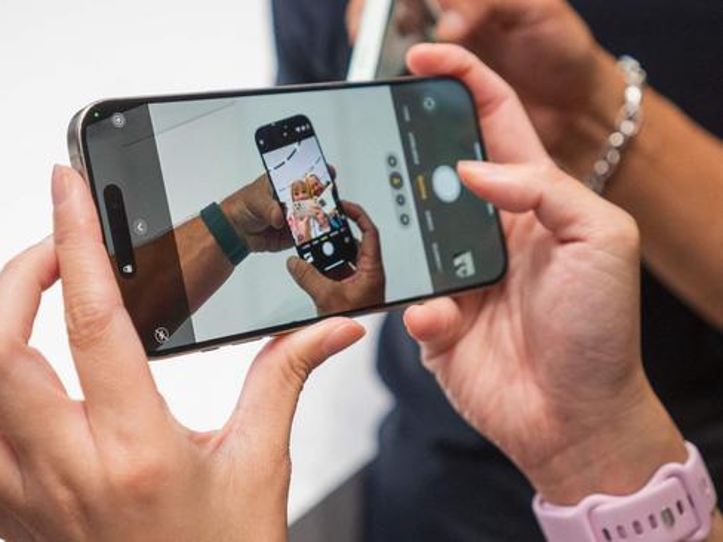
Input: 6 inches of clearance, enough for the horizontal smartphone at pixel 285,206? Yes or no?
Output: Yes
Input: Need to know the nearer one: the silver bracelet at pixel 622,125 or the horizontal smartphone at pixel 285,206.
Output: The horizontal smartphone
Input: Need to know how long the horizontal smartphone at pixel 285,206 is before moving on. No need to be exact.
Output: About 6 inches
